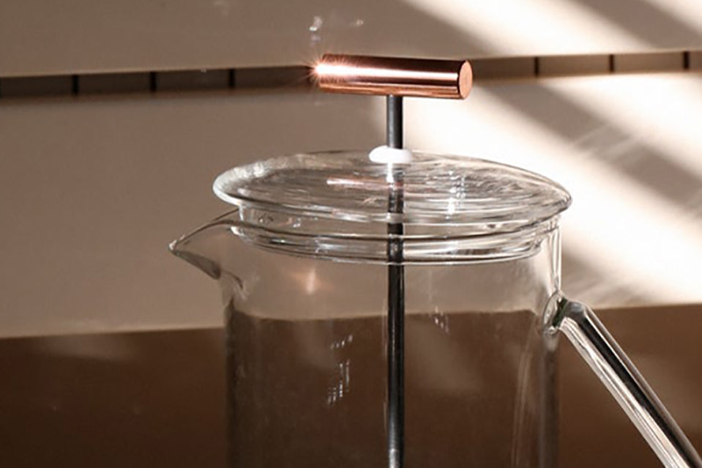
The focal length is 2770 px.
Prompt: Can you estimate how long the glass lid at 391,203 is in cm? A rough figure will do. Don't use digits.
Response: Nine centimetres.

Prompt: Tell me how far into the scene the glass lid at 391,203 sits, measured from the camera. Report lengths in cm. A rough figure will do. Don't use digits.
Response: Seventy-three centimetres.

Prompt: Need depth of the metal plunger rod at 393,87 from the camera. Report lengths in cm. A rough figure will do. Don't use digits.
Response: Seventy-three centimetres.

